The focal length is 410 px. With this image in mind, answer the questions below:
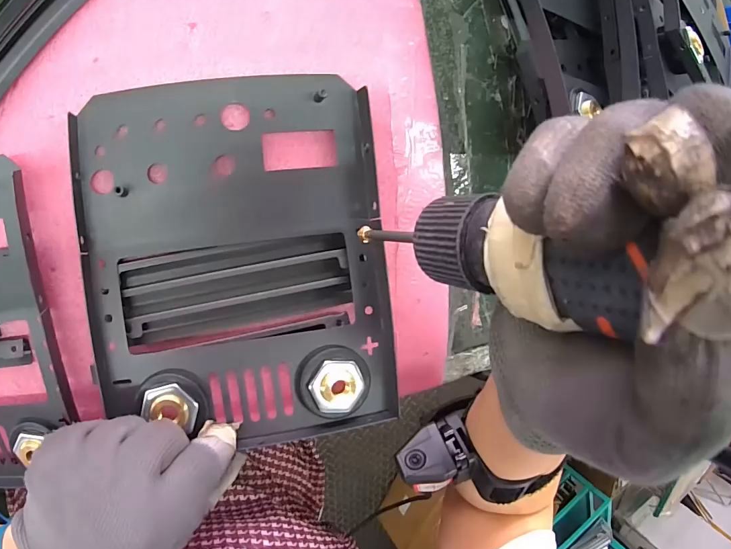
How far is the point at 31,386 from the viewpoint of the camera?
0.173 metres

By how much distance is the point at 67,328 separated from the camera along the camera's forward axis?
0.180 m

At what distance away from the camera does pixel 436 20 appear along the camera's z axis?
23.2 centimetres

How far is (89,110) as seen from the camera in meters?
0.161

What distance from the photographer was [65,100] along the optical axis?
156 millimetres

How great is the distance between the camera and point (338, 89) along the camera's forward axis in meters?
0.209

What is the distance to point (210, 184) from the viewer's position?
19.4 centimetres

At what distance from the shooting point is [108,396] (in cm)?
17.0
